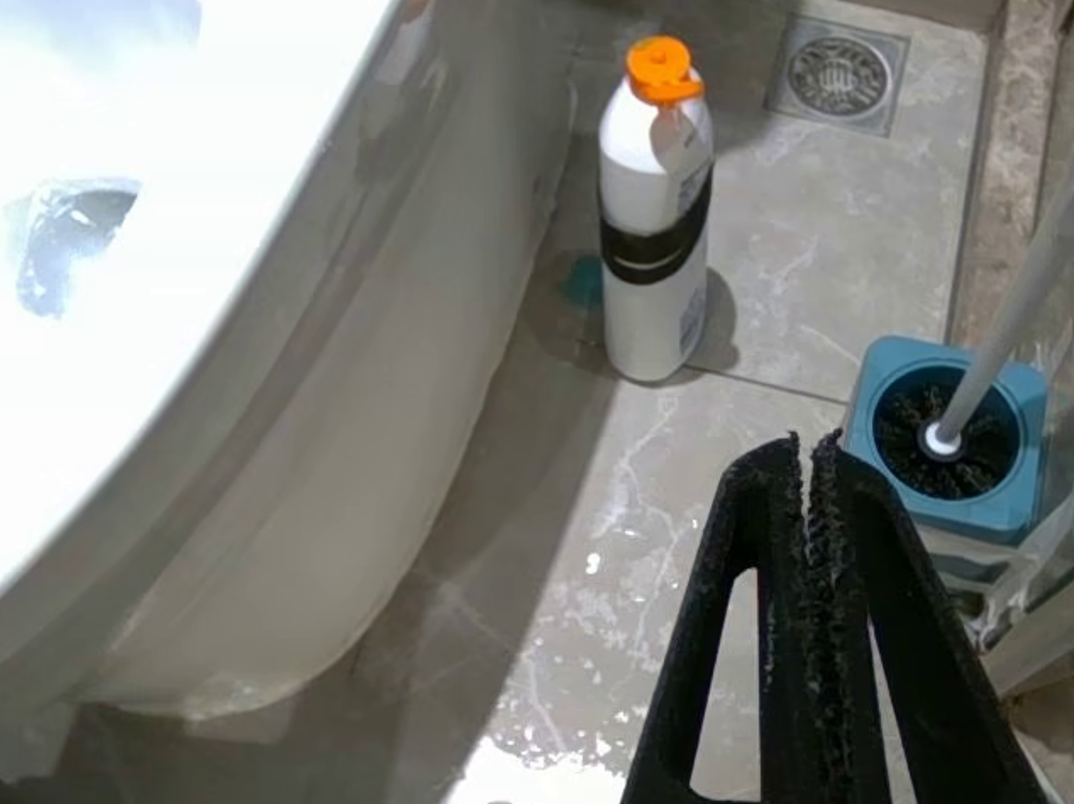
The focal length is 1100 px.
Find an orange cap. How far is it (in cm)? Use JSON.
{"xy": [659, 60], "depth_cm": 49.3}
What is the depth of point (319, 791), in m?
0.631
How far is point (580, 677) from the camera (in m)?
0.659
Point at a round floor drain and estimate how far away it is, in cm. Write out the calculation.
Position in the image: (839, 71)
Endpoints: (788, 76), (888, 76)
Apparent span = 888 - 788 = 100 px
Real span ≈ 7.7 cm
Depth = focal length * real span / apparent span = 1100 * 7.7 / 100 = 84.7 cm
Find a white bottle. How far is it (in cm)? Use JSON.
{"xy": [659, 136], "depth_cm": 51.8}
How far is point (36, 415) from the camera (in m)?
0.300
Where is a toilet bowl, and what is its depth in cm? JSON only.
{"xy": [78, 195], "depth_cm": 53.3}
